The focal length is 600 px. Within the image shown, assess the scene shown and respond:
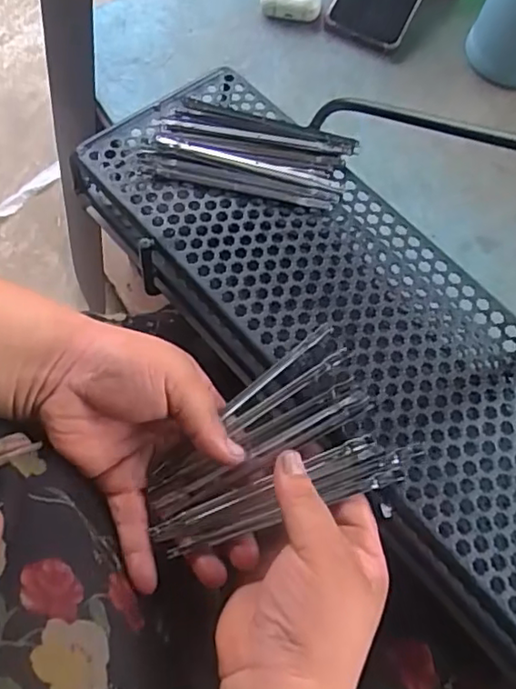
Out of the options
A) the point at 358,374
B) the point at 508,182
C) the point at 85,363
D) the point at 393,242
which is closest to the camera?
the point at 85,363

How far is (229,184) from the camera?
40.0cm

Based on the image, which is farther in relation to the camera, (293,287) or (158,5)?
(158,5)

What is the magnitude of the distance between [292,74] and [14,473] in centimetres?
44.1

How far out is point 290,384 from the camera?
13.89 inches

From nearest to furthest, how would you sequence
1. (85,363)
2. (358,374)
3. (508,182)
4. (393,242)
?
1. (85,363)
2. (358,374)
3. (393,242)
4. (508,182)

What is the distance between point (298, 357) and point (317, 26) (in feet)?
1.271

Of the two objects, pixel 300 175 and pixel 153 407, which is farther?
pixel 300 175

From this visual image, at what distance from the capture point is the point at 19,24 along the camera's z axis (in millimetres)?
1100

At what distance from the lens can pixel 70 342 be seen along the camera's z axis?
0.321 m

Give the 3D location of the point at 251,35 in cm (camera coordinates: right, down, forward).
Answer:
(-0.7, -30.0, 56.0)

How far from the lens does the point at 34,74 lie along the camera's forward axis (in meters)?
1.074

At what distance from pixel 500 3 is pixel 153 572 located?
54.0cm

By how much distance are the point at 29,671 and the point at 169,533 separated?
0.329 ft

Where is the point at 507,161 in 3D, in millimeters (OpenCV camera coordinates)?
(222, -164, 530)

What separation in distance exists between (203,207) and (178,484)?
177mm

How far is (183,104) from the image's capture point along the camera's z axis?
427mm

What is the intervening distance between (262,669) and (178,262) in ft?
0.754

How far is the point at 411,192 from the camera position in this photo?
524 millimetres

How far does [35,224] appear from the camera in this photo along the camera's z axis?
0.987 metres

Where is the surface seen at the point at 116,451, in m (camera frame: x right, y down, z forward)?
(-0.079, 0.059, 0.338)

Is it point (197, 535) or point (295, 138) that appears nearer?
point (197, 535)

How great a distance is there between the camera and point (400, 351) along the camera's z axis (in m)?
0.370
